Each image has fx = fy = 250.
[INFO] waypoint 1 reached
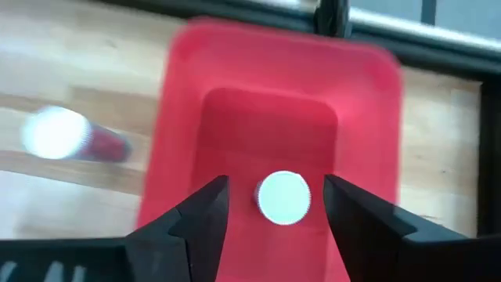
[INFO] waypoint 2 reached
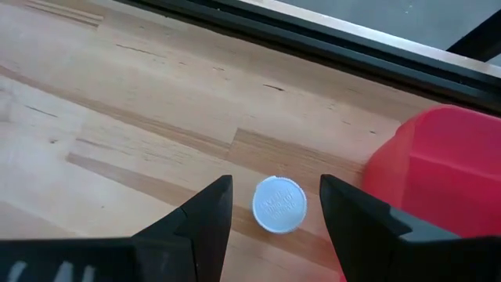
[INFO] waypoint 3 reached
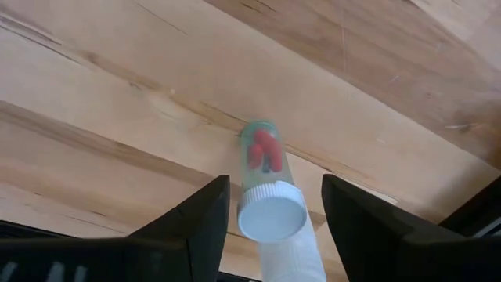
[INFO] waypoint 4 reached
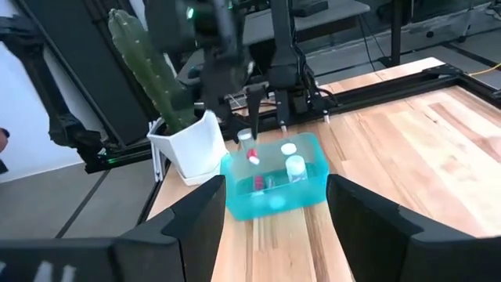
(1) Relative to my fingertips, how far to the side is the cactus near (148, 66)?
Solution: Estimate: 8 in left.
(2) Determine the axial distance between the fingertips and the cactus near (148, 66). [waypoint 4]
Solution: Roughly 15 in ahead of the tips.
